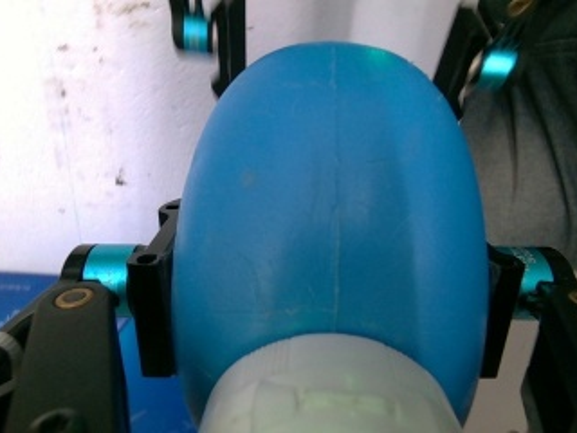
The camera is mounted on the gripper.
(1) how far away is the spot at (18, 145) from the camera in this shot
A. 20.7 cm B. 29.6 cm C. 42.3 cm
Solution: B.
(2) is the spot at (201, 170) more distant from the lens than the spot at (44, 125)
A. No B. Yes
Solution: A.
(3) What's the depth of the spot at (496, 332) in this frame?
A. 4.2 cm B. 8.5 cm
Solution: B.
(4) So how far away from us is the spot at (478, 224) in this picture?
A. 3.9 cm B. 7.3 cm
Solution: B.
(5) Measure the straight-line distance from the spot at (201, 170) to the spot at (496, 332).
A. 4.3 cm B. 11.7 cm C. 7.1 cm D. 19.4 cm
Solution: C.
